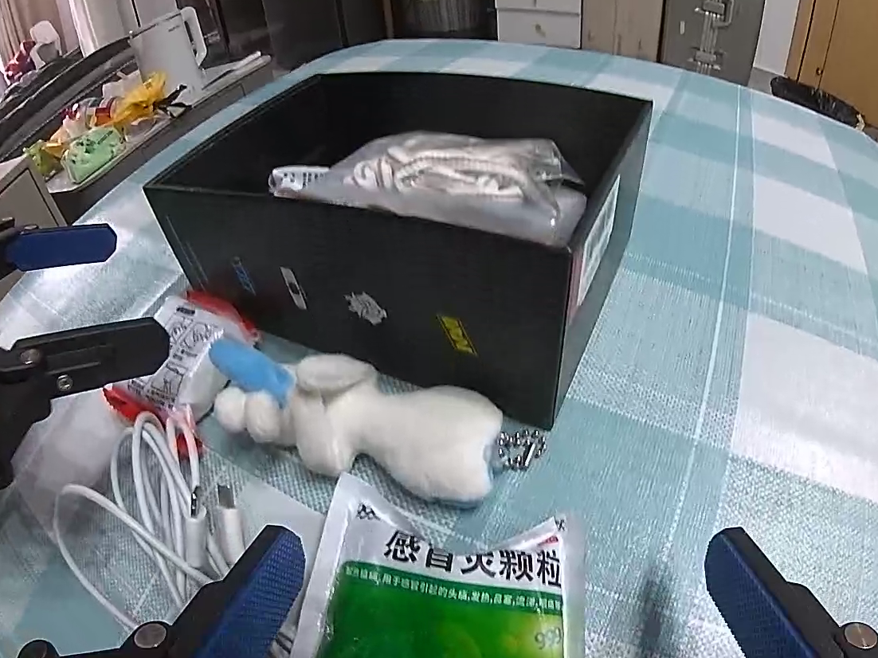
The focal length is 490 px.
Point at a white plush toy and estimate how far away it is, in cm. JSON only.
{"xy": [435, 436], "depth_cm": 13.6}
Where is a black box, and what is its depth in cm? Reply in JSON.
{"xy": [435, 303], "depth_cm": 13.2}
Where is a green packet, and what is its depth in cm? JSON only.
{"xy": [409, 633], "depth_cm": 10.9}
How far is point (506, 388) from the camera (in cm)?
15.1
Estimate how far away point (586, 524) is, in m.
0.142
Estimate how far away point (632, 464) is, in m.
0.154
